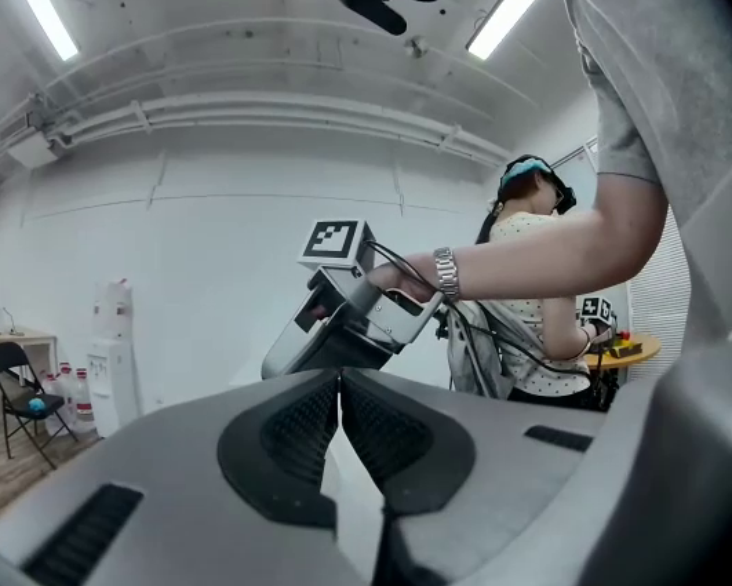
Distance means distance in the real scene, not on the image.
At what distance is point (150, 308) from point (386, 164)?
2682 mm

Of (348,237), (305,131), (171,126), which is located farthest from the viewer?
(305,131)

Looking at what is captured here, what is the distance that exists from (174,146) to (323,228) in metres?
2.590

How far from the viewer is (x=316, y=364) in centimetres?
22.2

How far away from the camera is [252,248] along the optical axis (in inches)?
59.74

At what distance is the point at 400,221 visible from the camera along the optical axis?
1992 mm

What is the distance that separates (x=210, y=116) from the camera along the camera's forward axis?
107.4 centimetres

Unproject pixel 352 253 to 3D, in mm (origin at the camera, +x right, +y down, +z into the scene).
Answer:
(-13, -40, 204)

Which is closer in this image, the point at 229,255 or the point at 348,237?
the point at 348,237

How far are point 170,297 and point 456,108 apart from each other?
12.506 feet

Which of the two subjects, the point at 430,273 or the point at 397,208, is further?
the point at 397,208

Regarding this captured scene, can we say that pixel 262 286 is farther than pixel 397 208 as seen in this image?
No

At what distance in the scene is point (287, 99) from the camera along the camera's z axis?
44.85 inches

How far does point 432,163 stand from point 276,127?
1.880m

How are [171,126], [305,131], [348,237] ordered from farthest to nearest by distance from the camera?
[305,131] → [171,126] → [348,237]

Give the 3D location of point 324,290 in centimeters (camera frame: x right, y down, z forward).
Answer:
(-4.4, -0.3, 21.9)

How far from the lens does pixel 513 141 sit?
1.912 meters

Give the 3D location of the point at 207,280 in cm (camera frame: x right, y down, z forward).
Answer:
(-125.9, -7.5, 137.4)

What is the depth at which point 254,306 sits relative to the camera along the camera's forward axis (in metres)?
1.490

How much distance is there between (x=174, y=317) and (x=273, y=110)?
6.245ft

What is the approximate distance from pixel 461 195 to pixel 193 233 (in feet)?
9.519

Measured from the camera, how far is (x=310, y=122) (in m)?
1.404

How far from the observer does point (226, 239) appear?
144.8 centimetres
